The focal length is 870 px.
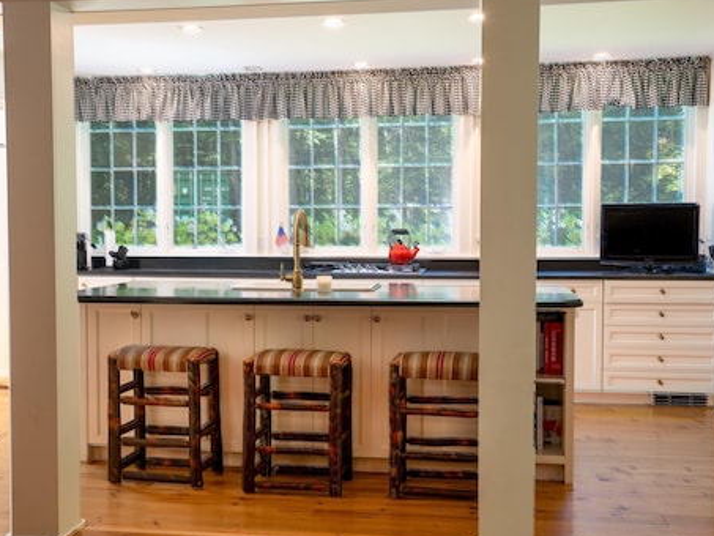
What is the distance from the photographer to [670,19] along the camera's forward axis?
5313 mm

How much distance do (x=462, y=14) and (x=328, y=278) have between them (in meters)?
1.88

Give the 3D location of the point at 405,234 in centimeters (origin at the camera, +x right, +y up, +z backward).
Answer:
(38, 26, -677)

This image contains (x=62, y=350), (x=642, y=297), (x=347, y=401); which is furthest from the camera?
(x=642, y=297)

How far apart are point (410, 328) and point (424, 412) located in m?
0.49

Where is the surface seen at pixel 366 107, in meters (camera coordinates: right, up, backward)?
(0.07, 1.24, -6.73)

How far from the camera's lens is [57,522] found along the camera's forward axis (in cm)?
323

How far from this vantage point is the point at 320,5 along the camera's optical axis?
355cm

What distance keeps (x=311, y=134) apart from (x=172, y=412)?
126 inches

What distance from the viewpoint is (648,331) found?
6.10 m

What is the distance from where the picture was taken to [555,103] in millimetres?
6524

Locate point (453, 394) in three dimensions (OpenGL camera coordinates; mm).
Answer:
(444, -588, -4043)

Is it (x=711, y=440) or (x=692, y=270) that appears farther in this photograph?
(x=692, y=270)

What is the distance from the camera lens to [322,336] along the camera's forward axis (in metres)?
4.21

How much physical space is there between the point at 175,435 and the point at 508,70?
2456 millimetres

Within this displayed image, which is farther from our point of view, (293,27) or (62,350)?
(293,27)

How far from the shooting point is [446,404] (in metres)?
3.97

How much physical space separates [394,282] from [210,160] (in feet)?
7.23

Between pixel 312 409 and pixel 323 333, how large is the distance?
1.54 feet

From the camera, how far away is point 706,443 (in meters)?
4.96

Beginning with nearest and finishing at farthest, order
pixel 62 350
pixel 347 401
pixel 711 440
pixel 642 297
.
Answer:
pixel 62 350, pixel 347 401, pixel 711 440, pixel 642 297

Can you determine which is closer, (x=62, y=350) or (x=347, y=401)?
(x=62, y=350)

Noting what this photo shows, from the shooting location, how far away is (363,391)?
4.22 meters
